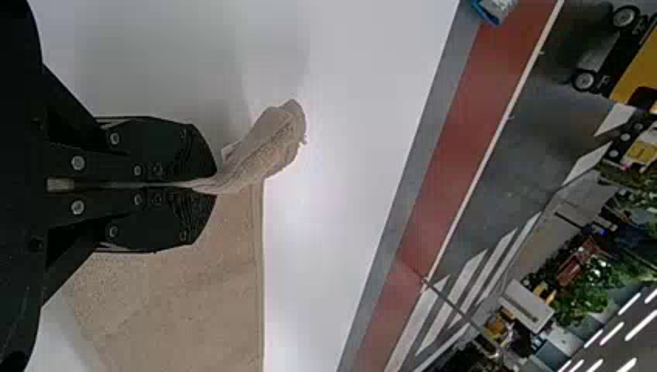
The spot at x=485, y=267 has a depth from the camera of 4.90 m.
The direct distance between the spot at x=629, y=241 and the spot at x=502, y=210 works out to 4.63 m.
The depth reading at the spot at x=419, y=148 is 2.11 m.
